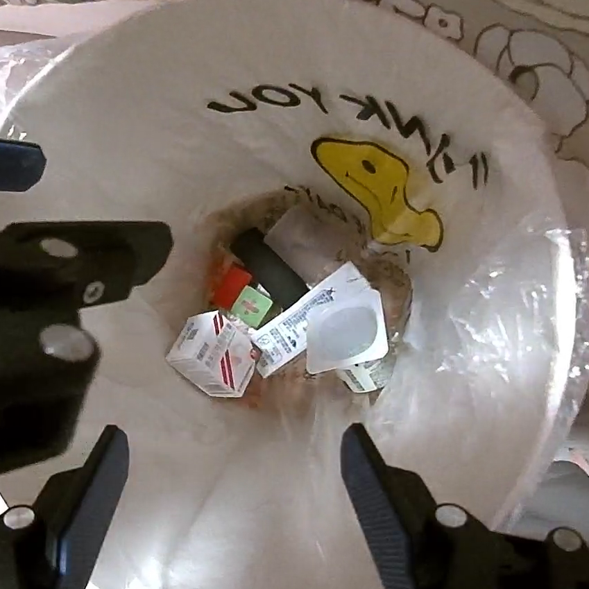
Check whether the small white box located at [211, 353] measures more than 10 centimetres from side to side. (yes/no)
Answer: no
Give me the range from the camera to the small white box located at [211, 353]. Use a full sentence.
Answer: The z-distance from the camera to the small white box located at [211, 353] is 13 inches.
